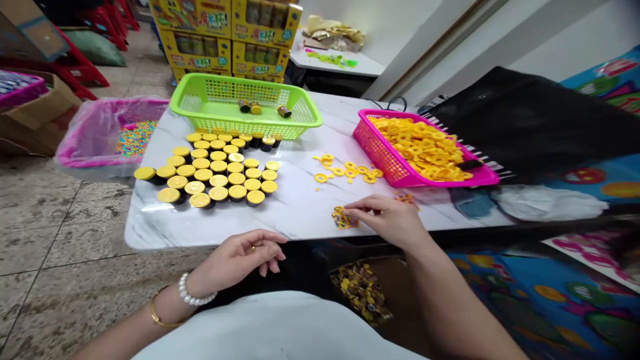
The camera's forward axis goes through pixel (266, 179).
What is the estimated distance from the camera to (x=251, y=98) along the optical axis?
1.604 feet

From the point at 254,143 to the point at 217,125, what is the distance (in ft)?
0.33

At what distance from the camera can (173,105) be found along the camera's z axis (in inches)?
12.49

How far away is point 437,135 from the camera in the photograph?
443mm

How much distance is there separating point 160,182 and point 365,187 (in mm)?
465

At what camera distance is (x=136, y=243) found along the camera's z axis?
0.799 feet

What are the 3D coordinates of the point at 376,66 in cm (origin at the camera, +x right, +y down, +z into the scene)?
(72.0, -98.0, 102.2)

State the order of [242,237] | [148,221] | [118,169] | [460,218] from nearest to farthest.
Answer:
[242,237] < [148,221] < [118,169] < [460,218]

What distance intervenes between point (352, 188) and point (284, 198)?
0.604 ft

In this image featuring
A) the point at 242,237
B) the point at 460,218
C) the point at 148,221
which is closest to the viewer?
the point at 242,237

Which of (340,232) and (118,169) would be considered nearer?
(340,232)

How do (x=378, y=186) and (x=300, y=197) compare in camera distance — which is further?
(x=378, y=186)

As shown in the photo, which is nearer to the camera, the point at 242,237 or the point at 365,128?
the point at 242,237

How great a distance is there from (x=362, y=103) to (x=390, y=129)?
1.304 feet

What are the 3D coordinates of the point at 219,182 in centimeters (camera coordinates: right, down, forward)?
(-8.5, 0.6, 28.0)

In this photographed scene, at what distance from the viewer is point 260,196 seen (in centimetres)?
28.0

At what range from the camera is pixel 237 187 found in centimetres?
28.1

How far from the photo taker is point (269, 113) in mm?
505

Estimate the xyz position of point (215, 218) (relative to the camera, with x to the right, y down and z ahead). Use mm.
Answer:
(-93, 94, 286)

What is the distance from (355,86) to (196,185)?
2123 mm

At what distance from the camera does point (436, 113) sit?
49.8 cm

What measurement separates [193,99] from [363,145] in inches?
20.62

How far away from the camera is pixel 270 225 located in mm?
294
